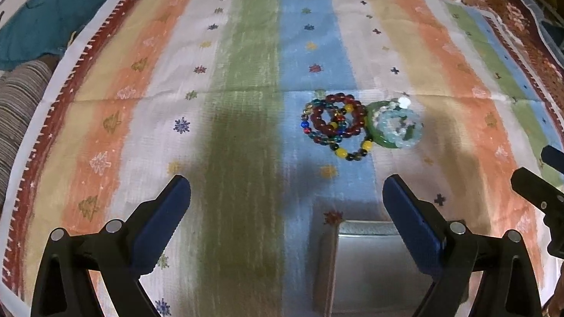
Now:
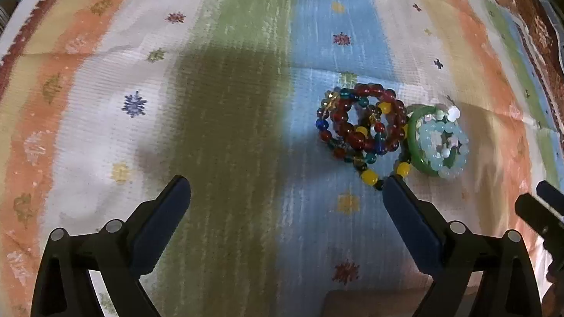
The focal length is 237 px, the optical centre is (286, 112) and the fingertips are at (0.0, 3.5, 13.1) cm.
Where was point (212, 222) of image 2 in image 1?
[238, 186]
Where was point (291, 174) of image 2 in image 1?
[286, 156]
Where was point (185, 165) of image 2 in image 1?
[219, 157]
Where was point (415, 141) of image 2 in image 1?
[374, 126]
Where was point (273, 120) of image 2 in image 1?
[272, 126]
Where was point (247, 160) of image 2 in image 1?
[258, 150]
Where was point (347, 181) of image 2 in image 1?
[326, 157]
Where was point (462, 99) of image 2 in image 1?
[418, 92]
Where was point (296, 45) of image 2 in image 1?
[283, 77]
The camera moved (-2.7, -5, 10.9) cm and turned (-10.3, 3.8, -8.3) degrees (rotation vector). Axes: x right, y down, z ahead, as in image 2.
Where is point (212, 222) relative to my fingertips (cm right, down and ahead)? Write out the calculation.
Same point in image 1: (238, 186)
Lens distortion: too large to triangulate
Depth by eye: about 15.2 cm
Right of the camera: about -5.4 cm
Down from the camera: about 7.9 cm
Offset = (right, down, depth) - fingertips = (-5.4, 7.9, 15.2) - (0.0, 3.5, 13.1) = (-5.4, 4.4, 2.1) cm
Between the fingers? no
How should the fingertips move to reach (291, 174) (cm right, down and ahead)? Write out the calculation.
Same point in image 1: (286, 156)
Lens distortion: small
With the camera's turn undone = (286, 156) rotated by (10.3, -3.8, 8.3) degrees = (267, 112)
Shift in y = 112 - 174 = -62 px
Pixels from centre = 112 - 112 = 0 px
Depth = (focal length * move down - pixels from centre * move ahead) / shift = (237 * (-5) - 0 * 10.9) / (-62) = (-1185 - 0) / (-62) = -1185 / (-62) = 19.1 cm
Right of the camera: about 0.3 cm
Down from the camera: about 5.1 cm
Offset = (right, down, depth) - fingertips = (0.3, 5.1, 19.1) - (0.0, 3.5, 13.1) = (0.3, 1.6, 6.0) cm
Between the fingers? no
